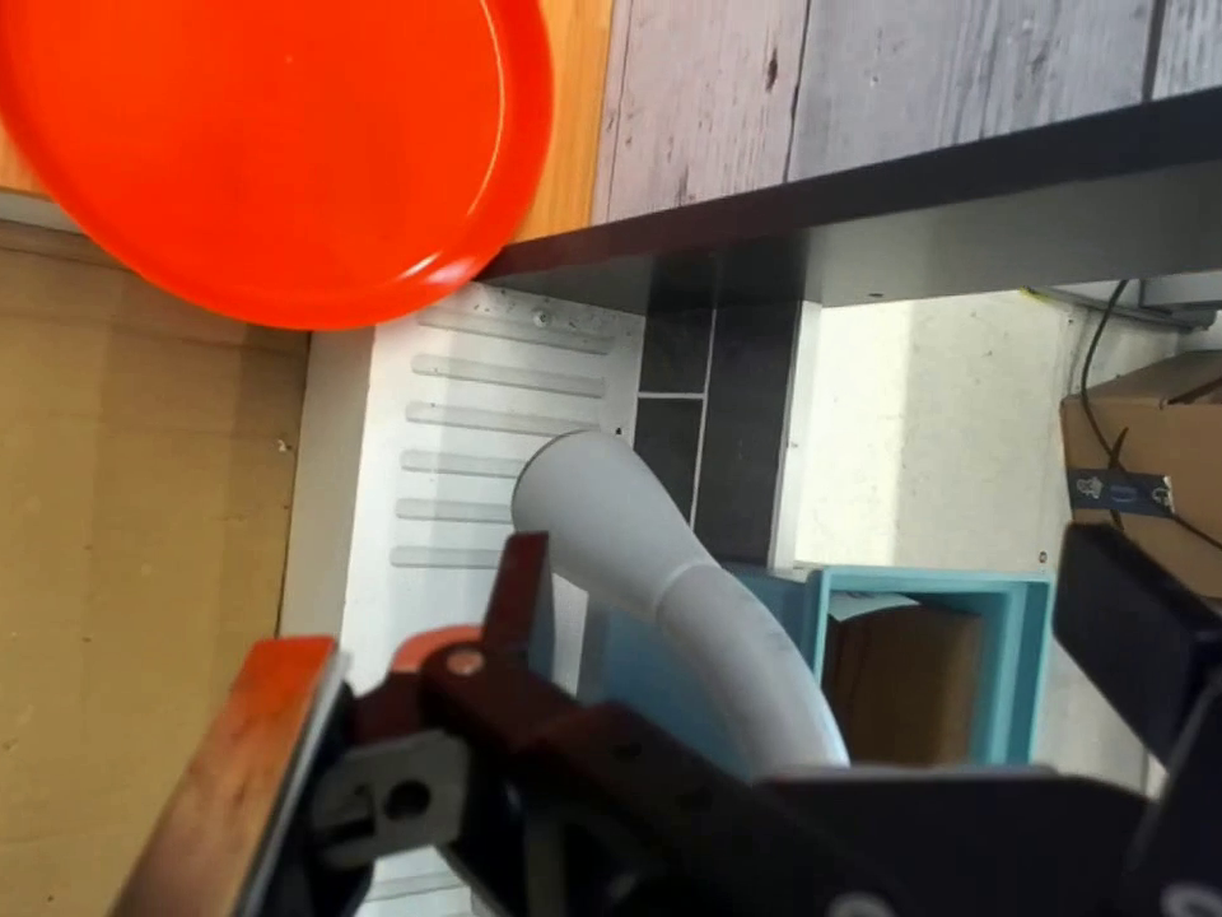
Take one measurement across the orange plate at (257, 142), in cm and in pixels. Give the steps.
Real size: about 16.6 cm
Opposite edges: (22, 165), (544, 165)
Apparent size = 544 - 22 = 522 px
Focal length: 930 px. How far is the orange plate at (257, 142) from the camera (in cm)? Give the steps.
Depth = focal length * real size / apparent size = 930 * 16.6 / 522 = 29.6 cm
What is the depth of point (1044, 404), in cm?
162.9
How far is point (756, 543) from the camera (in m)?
0.338
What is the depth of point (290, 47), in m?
0.316
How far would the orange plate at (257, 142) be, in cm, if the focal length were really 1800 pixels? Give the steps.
Depth = focal length * real size / apparent size = 1800 * 16.6 / 522 = 57.2 cm
